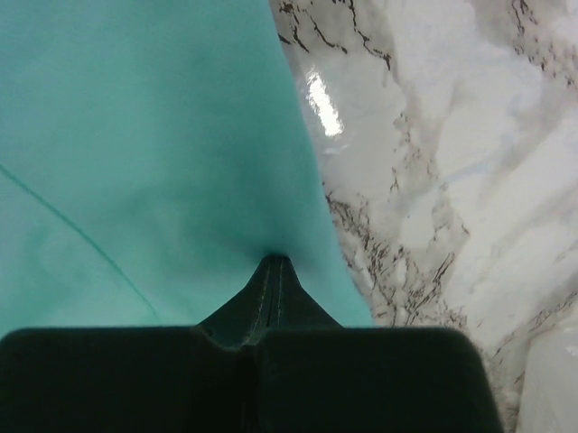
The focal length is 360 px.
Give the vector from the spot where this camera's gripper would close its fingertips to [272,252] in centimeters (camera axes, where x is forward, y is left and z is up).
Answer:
(0.4, 0.2, 0.5)

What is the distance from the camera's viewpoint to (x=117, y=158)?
12.2 cm

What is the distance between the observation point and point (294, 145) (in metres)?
0.131

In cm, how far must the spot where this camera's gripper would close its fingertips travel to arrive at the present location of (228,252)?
2.2

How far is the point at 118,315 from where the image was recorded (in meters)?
0.163

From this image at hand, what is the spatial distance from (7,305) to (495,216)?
0.741 feet

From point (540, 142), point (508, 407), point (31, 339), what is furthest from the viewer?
point (508, 407)

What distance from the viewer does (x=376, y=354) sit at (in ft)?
0.106

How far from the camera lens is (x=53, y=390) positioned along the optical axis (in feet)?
0.100

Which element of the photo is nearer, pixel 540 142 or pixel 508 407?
pixel 540 142

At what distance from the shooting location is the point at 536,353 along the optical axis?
0.232 metres

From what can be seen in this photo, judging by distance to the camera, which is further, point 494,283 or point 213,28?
point 494,283

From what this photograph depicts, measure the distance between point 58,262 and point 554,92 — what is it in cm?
20.8

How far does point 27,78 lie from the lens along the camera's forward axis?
0.104 meters

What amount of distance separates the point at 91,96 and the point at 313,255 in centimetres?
10.4

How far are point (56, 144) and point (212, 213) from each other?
57mm

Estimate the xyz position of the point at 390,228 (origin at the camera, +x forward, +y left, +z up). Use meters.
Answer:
(0.167, -0.047, -0.005)

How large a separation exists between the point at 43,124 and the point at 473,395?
0.133m

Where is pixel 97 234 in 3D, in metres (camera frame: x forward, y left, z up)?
(0.138, 0.076, -0.007)

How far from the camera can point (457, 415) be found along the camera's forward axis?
0.029m

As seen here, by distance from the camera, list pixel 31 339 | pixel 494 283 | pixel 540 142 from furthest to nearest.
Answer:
pixel 494 283
pixel 540 142
pixel 31 339

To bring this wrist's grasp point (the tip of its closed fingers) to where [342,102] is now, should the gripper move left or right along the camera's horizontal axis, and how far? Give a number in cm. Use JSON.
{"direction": "right", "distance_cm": 2.5}

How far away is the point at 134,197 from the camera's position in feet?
0.429

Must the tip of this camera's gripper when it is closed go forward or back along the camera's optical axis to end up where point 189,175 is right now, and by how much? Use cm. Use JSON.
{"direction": "back", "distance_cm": 1.9}

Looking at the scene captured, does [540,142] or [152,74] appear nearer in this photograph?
[152,74]

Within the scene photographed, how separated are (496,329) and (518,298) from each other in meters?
0.030

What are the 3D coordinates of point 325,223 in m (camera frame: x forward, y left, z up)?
(0.155, -0.015, -0.002)
